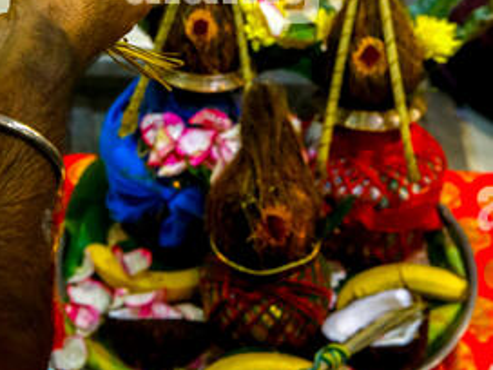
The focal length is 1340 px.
How far back from the lens is the banana at pixel (405,278) in m? Roughly is fine. Format: JSON
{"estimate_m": 1.3}

Do you know how wide the coconut wrapped in rope at pixel (265,234) is in m? Roughly is fine. Format: JSON
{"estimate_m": 0.1}

distance from camera to the coconut wrapped in rope at pixel (265,234) in m? Roughly is fine. Format: JSON
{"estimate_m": 1.2}

I want to know how far the coconut wrapped in rope at pixel (265,234) is from the silver plate at pixel (426,363). I need it in m. Roughly is fine. Format: JSON
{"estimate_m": 0.2}

Please tell me the depth of the silver plate at pixel (426,363) as seen from the camera. I need it in m. Roughly is fine. Format: JSON
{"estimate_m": 1.2}

